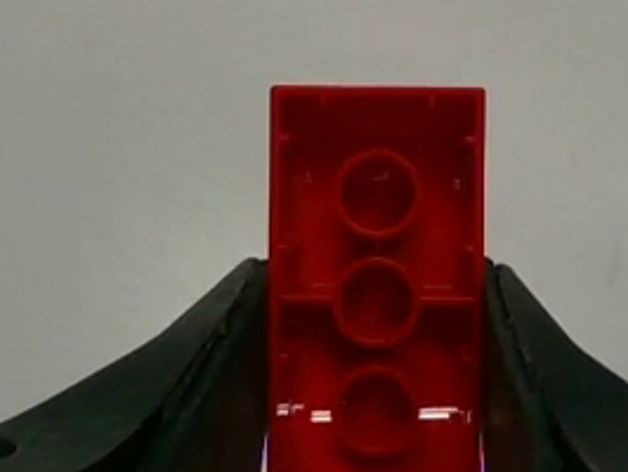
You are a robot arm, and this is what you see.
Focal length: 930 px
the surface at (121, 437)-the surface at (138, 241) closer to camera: The surface at (121, 437).
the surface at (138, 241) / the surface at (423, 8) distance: 22.1 centimeters.
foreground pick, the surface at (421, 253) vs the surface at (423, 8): The surface at (421, 253).
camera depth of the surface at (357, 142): 13.7 centimeters.
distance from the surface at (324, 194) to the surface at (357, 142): 0.9 centimeters.
